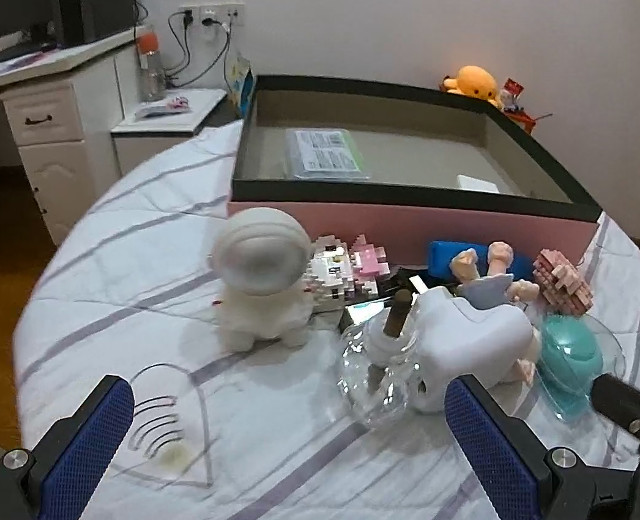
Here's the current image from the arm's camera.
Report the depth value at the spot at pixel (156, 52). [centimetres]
111.5 centimetres

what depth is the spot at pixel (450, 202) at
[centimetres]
22.1 centimetres

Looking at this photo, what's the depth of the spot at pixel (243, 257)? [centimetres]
16.8 centimetres

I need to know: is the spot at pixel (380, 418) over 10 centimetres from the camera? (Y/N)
Y

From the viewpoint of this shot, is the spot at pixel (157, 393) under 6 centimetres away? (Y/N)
N

